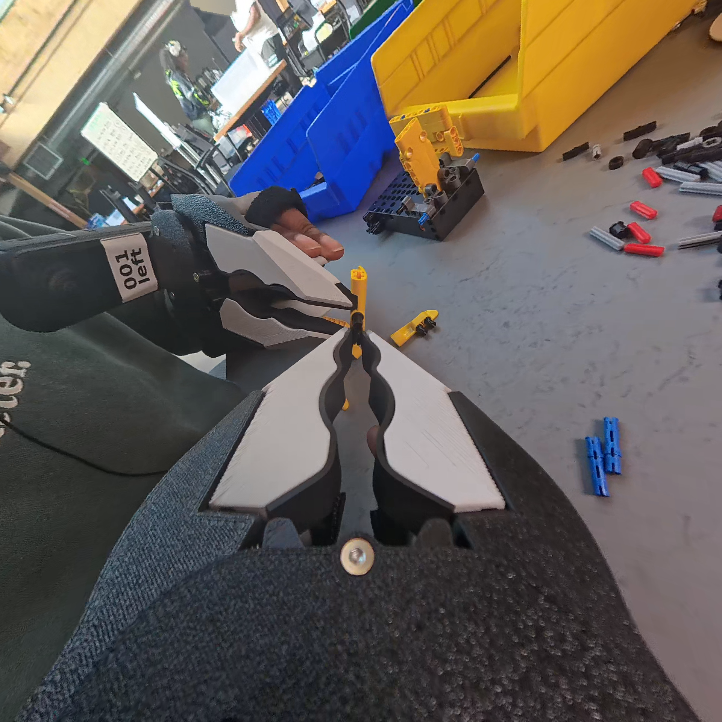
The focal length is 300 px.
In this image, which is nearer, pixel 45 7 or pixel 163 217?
pixel 163 217

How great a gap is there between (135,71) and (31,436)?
22.138 feet

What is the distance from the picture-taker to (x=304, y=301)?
150 millimetres

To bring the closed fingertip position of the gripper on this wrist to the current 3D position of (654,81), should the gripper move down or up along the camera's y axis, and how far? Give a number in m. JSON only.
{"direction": "up", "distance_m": 0.188}

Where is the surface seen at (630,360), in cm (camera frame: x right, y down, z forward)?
(12.7, 0.0, 14.3)

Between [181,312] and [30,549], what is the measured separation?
0.15 m

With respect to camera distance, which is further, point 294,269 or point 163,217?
point 163,217

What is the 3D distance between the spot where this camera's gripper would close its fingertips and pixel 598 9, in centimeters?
26.6

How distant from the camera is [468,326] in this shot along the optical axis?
205mm

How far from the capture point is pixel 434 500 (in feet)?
0.21

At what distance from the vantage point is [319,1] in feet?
10.39

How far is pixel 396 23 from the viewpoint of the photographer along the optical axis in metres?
0.38

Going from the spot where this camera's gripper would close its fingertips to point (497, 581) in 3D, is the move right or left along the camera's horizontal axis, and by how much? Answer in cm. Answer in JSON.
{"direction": "right", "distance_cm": 2.2}

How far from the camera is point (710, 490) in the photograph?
109mm

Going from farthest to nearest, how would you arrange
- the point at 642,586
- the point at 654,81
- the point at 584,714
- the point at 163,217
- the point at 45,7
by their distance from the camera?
the point at 45,7 > the point at 654,81 > the point at 163,217 > the point at 642,586 > the point at 584,714

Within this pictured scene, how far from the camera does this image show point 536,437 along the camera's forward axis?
0.15 m

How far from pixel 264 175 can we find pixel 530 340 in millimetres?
502

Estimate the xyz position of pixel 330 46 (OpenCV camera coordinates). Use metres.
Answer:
(-0.191, -1.981, 1.910)

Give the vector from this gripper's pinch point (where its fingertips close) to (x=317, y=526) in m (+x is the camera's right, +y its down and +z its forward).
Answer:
(-0.027, 0.117, 0.035)

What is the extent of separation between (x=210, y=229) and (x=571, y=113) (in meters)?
0.28

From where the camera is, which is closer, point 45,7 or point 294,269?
point 294,269

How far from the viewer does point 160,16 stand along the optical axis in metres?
4.29

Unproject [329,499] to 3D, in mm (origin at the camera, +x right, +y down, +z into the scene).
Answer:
(-8, 34, 73)

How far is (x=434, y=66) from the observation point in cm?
34.5

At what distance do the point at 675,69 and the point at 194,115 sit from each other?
14.707ft

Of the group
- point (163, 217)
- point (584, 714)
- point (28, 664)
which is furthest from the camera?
point (163, 217)

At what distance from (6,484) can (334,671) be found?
22.5 centimetres
